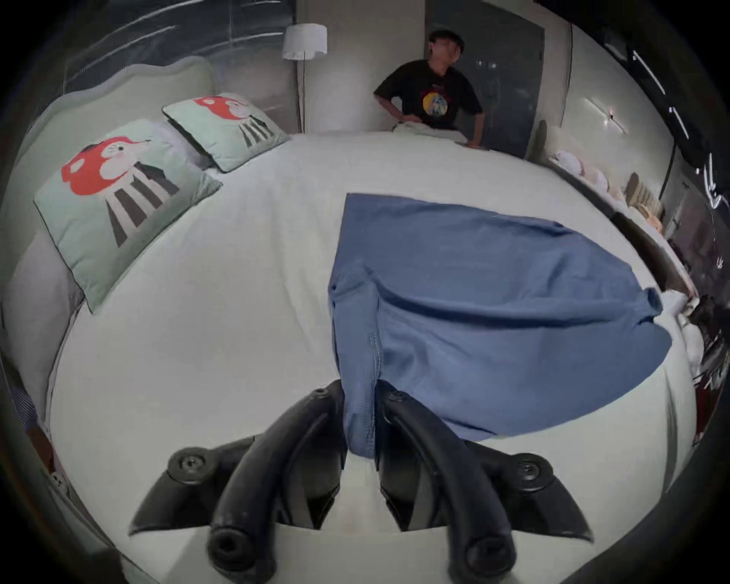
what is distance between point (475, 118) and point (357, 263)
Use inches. 58.3 in
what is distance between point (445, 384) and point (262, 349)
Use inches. 6.1 in
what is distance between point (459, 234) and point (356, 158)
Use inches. 15.5 in
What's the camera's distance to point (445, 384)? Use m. 0.155 m
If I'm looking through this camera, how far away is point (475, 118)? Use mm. 969 mm
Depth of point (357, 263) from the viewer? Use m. 0.233 m
